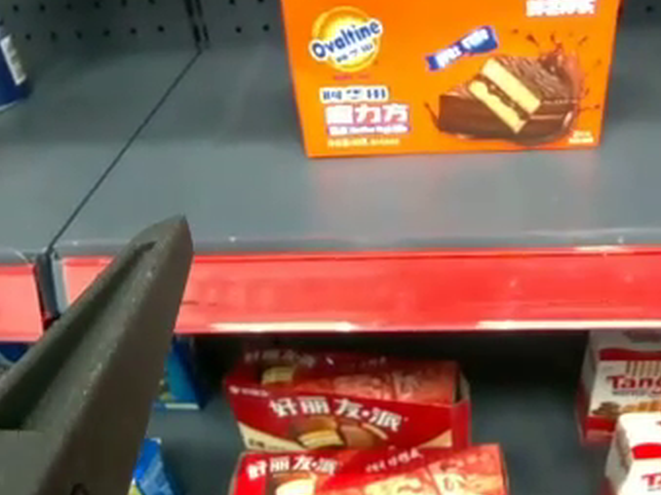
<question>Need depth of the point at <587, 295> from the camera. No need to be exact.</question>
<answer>30 cm</answer>
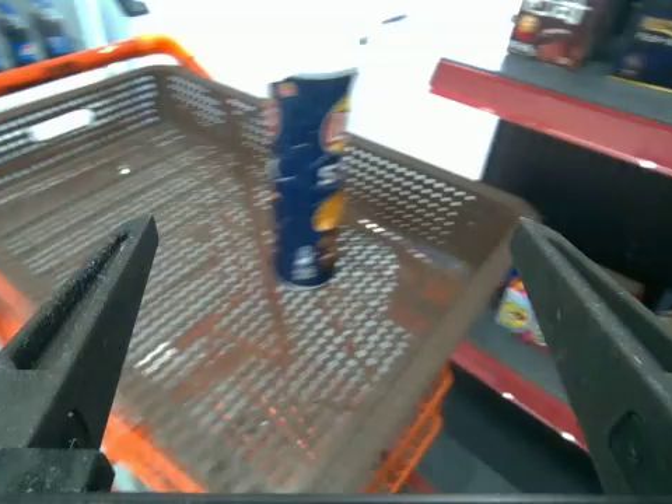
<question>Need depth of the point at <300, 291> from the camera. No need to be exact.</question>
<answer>43 cm</answer>
